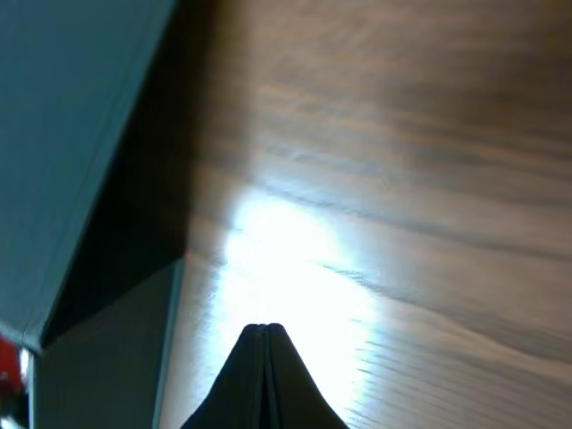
The spot at pixel (167, 168): how much farther than the spot at pixel (32, 317)?
[1] 20 millimetres
[2] 61 millimetres
[3] 35 millimetres
[4] 11 millimetres
2
Depth order question: does the spot at pixel (238, 78) come after the spot at pixel (174, 305) going away from the camera?
[1] No
[2] Yes
1
Can you tell how much farther the camera is from the spot at pixel (511, 294) than from the spot at pixel (269, 340)?
[1] 28 millimetres
[2] 59 millimetres
2
What distance is the spot at pixel (370, 35) from the camera at?
[1] 132 millimetres
[2] 77 millimetres
1
So how far is the spot at pixel (32, 317) from the spot at pixel (370, 35)?
[1] 434 millimetres
[2] 81 millimetres
[3] 142 millimetres
[4] 249 millimetres
3
